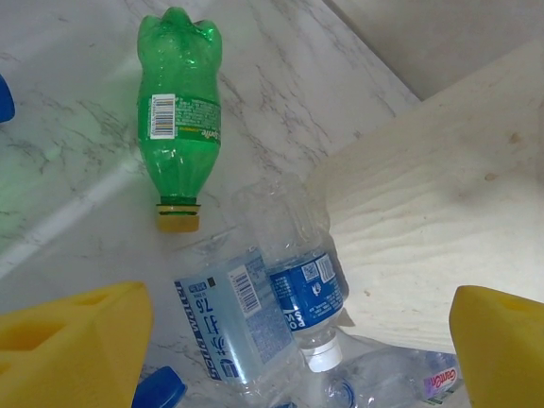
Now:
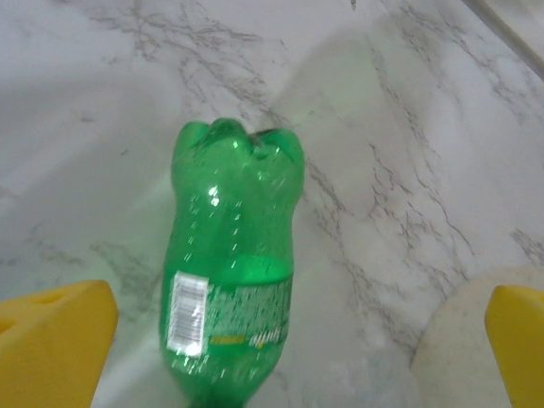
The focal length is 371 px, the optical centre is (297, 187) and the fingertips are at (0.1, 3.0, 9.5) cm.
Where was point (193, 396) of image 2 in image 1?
[163, 186]
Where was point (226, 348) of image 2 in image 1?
[189, 134]
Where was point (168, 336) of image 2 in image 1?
[150, 133]
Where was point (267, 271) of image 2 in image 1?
[208, 96]
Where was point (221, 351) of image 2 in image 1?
[186, 136]
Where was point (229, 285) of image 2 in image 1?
[187, 97]
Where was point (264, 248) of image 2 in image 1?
[205, 84]
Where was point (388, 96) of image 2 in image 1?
[265, 38]
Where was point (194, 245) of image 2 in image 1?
[163, 78]
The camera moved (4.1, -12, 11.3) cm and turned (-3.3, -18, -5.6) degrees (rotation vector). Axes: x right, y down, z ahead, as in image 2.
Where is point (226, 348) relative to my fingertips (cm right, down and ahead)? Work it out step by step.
In image 1: (189, 134)
Lens distortion: small
Without the rotation = (189, 134) rotated by (3.3, 18, 5.6) degrees = (314, 110)
Disparity in y = 110 − 348 = -238 px
Pixels from centre = 110 − 187 = -77 px
Depth = (focal length × move down − pixels from centre × move ahead) ÷ disparity = (371 × (-12) − (-77) × 11.3) ÷ (-238) = (-4452 − (-870.1)) ÷ (-238) = -3581.9 ÷ (-238) = 15.1 cm
Right of the camera = (x − centre x) × depth ÷ focal length = (226 − 297) × 15.1 ÷ 371 = -2.9 cm
Down from the camera = (y − centre y) × depth ÷ focal length = (348 − 187) × 15.1 ÷ 371 = 6.6 cm
From the fingertips = (right, down, depth) − fingertips = (-2.9, 6.6, 15.1) − (0.1, 3.0, 9.5) = (-3.0, 3.6, 5.6) cm
Is that point where the fingertips would close? no
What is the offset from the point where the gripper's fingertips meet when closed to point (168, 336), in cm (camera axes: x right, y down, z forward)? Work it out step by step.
In image 1: (150, 133)
Lens distortion: small
Without the rotation = (150, 133) rotated by (3.3, 18, 5.6) degrees = (279, 107)
Disparity in y = 107 − 336 = -229 px
Pixels from centre = 107 − 187 = -80 px
Depth = (focal length × move down − pixels from centre × move ahead) ÷ disparity = (371 × (-12) − (-80) × 11.3) ÷ (-229) = (-4452 − (-904)) ÷ (-229) = -3548 ÷ (-229) = 15.5 cm
Right of the camera = (x − centre x) × depth ÷ focal length = (168 − 297) × 15.5 ÷ 371 = -5.4 cm
Down from the camera = (y − centre y) × depth ÷ focal length = (336 − 187) × 15.5 ÷ 371 = 6.2 cm
From the fingertips = (right, down, depth) − fingertips = (-5.4, 6.2, 15.5) − (0.1, 3.0, 9.5) = (-5.5, 3.2, 6.0) cm
Is that point where the fingertips would close? no
